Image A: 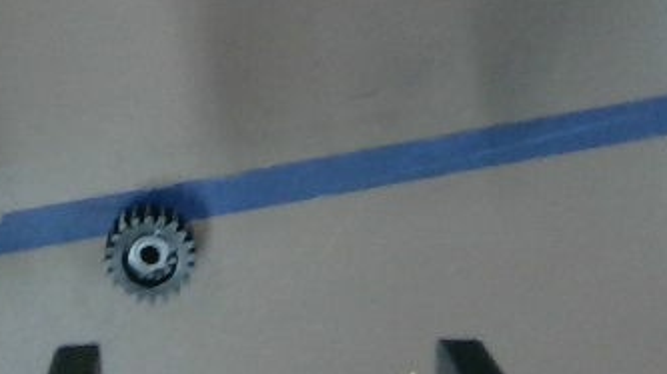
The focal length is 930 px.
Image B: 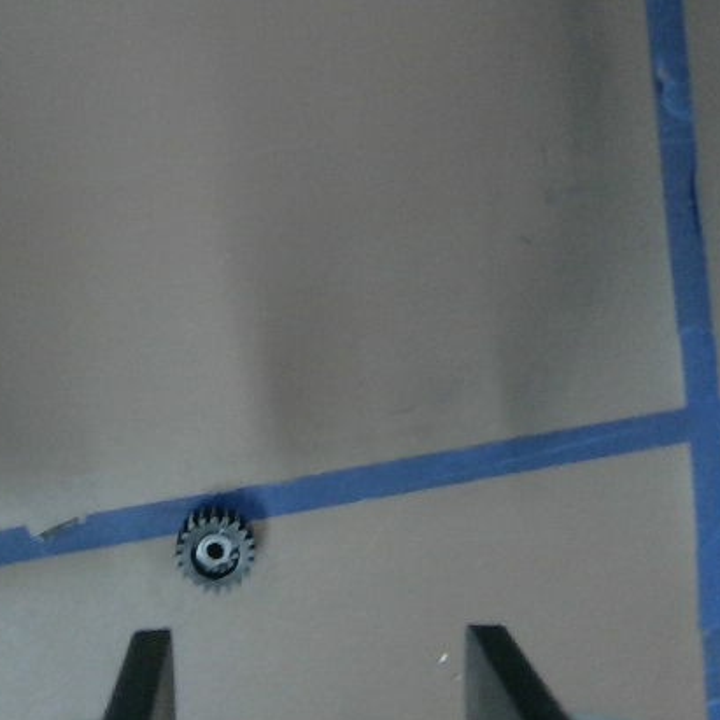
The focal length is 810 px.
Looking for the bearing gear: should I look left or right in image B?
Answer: left
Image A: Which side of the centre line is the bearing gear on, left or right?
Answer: left
